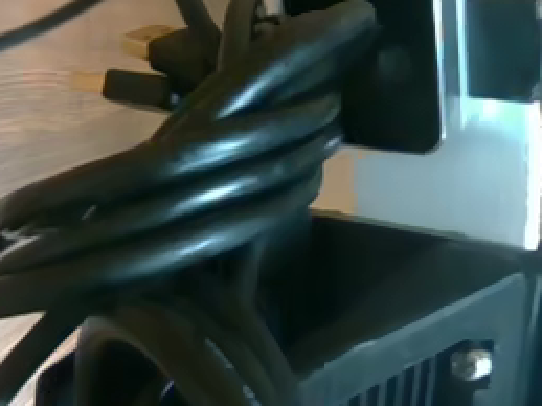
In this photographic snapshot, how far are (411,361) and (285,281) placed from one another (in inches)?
1.95

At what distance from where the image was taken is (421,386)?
129 mm

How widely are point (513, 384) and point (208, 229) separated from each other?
80 mm

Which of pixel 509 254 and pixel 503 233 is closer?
pixel 509 254

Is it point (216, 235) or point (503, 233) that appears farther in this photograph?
point (503, 233)

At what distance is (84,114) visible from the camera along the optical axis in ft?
1.522

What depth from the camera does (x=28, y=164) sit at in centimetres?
40.0

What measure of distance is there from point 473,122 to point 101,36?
359 mm

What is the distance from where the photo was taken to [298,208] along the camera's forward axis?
0.106 m

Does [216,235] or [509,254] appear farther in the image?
[509,254]

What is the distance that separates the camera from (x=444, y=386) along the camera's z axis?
130 millimetres

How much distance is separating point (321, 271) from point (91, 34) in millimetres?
339

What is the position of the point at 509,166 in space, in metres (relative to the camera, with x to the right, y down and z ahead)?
(0.058, -0.009, 0.163)

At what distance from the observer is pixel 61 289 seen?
8.8 centimetres

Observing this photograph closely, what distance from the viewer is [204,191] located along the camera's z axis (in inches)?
3.76

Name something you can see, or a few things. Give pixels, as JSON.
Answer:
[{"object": "coiled cables", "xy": [168, 164]}]

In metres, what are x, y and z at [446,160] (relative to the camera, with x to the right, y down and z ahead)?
(0.045, -0.011, 0.172)

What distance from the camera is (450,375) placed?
0.130m
